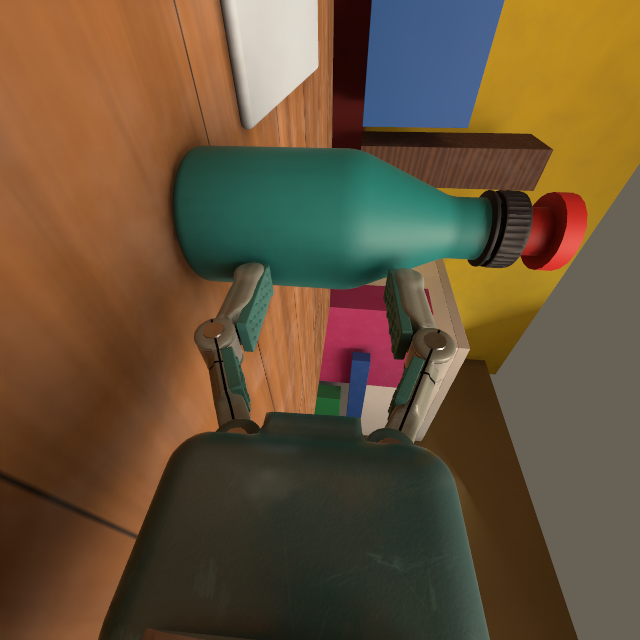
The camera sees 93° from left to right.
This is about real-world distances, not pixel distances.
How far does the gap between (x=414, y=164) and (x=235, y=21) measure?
121.4 centimetres

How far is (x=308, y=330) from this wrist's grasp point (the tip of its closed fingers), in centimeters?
44.1

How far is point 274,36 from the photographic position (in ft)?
0.67

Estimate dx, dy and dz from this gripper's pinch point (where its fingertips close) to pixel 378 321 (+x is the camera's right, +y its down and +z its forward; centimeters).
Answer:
(23.7, 1.7, 111.2)

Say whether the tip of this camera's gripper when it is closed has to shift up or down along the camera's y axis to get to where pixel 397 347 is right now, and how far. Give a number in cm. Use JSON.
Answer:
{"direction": "down", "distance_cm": 2.0}

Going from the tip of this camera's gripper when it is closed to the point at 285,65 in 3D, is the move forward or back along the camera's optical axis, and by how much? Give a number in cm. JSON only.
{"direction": "forward", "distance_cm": 11.8}

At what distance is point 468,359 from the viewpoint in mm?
2503

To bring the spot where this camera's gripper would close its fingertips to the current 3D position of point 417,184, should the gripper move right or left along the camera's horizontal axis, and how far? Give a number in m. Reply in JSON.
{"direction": "right", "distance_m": 0.036}

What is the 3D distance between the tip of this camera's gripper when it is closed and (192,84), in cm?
10.5

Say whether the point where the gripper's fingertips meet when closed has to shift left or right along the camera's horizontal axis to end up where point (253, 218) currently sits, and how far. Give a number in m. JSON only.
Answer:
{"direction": "left", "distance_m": 0.028}

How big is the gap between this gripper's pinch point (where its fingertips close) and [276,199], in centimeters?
3.9

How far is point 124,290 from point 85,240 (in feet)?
0.06

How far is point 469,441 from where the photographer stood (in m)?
2.02

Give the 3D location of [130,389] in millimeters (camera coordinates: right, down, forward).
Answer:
(-65, 24, 103)

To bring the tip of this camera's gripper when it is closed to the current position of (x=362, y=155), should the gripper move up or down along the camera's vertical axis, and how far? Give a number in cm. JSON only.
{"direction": "up", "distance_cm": 5.2}

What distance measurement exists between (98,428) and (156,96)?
0.368ft

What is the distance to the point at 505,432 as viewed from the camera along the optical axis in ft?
6.75

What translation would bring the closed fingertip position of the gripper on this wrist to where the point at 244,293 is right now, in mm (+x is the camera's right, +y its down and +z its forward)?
(-30, 1, -13)

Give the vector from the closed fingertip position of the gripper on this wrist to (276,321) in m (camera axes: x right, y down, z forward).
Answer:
(-0.047, 0.012, 0.185)

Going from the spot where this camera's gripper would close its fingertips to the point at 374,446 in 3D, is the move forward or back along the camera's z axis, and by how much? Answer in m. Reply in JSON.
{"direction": "back", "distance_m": 0.060}
